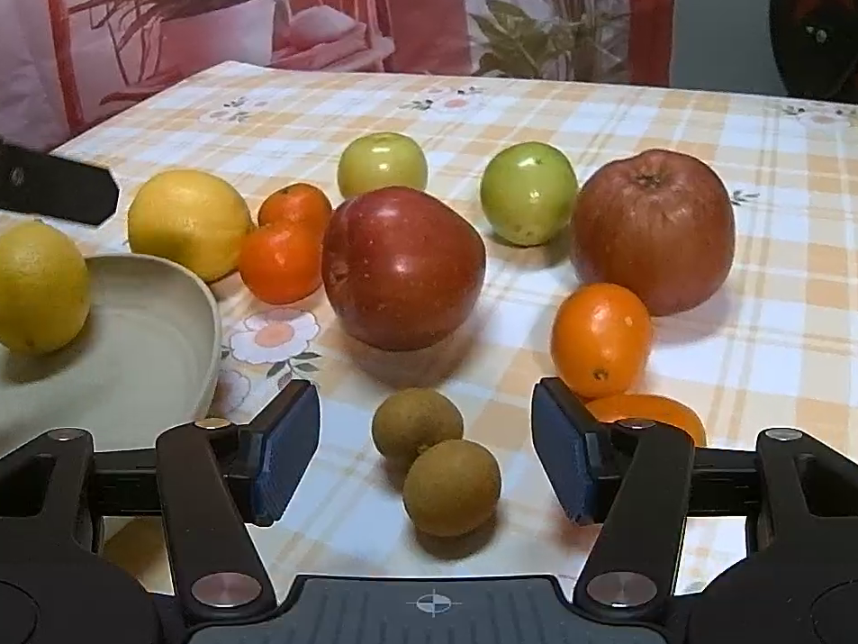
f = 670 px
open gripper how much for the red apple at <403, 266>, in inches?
approximately 2.4 inches
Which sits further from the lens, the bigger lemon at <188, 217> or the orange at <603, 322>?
the bigger lemon
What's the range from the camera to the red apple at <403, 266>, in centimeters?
approximately 23.1 centimeters
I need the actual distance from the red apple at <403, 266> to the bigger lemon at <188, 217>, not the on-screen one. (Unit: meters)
approximately 0.125 meters
